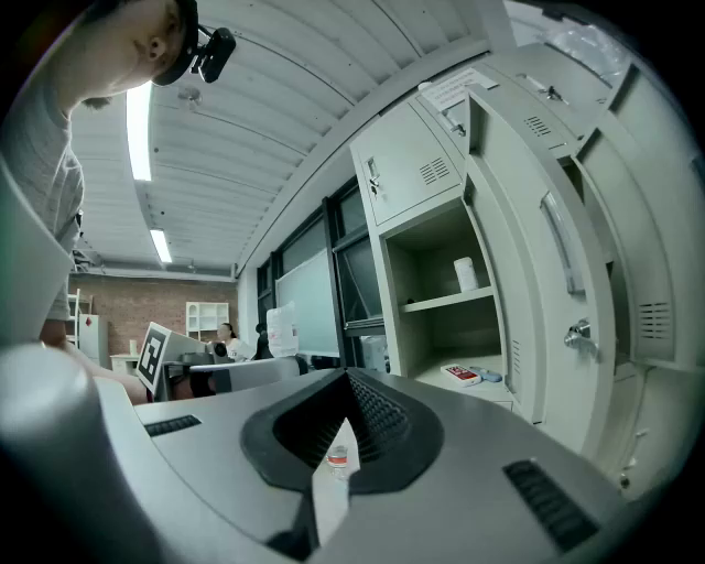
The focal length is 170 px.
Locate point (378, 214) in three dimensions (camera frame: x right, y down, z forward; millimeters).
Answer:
(83, -208, 476)

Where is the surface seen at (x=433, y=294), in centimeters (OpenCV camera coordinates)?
(35.4, 5.0, 67.0)

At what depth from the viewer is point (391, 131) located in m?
0.44

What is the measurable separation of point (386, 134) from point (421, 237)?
1.257 feet

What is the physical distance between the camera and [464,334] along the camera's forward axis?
1.957 feet

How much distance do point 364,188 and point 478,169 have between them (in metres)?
0.40

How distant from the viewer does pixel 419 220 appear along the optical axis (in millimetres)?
414

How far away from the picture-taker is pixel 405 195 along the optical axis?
407 mm

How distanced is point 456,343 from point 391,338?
40.5 centimetres

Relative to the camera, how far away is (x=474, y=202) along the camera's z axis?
0.898 feet

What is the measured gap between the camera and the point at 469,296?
0.33 metres

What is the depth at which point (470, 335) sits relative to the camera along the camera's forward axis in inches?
22.75

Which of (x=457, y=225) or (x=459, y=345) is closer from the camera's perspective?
(x=457, y=225)

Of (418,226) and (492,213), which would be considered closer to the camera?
(492,213)

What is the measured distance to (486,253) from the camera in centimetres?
27.3

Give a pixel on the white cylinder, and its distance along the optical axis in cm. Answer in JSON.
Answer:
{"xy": [466, 272], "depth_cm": 34.8}

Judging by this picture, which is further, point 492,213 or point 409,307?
point 409,307

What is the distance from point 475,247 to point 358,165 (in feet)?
1.81
